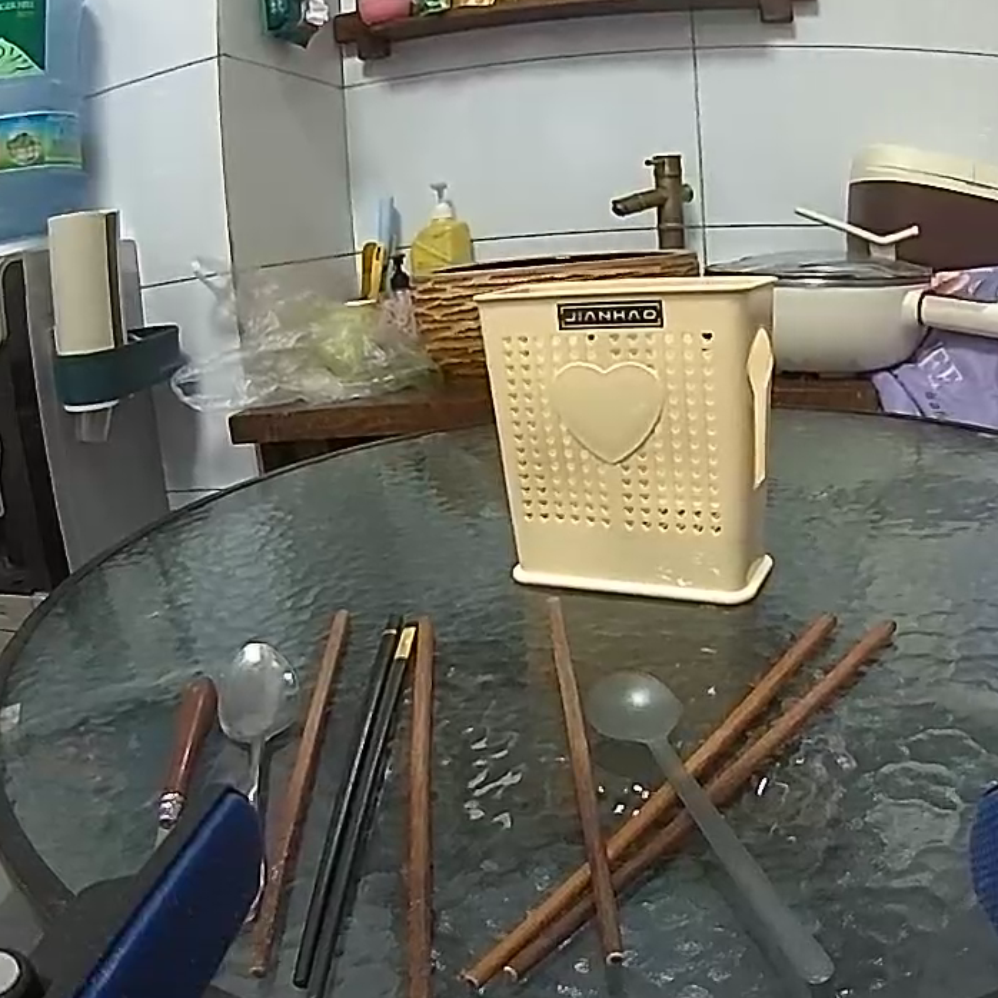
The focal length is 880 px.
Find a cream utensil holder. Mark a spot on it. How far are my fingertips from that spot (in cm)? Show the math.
Where the fingertips would meet: pixel (617, 775), depth: about 12.9 cm
Cream utensil holder: pixel (629, 393), depth: about 41.7 cm
Forward = object depth - fingertip depth = 41.7 - 12.9 = 28.8 cm
Right of the fingertips: about 0.8 cm
Down from the fingertips: about -10.3 cm
Distance = sqrt(forward^2 + right^2 + down^2) = sqrt(28.8^2 + 0.8^2 + (-10.3)^2) = 30.6 cm
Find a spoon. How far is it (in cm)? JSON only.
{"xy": [638, 709], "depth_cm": 33.0}
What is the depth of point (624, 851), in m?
0.261
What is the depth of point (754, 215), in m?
1.337
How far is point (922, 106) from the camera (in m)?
1.237
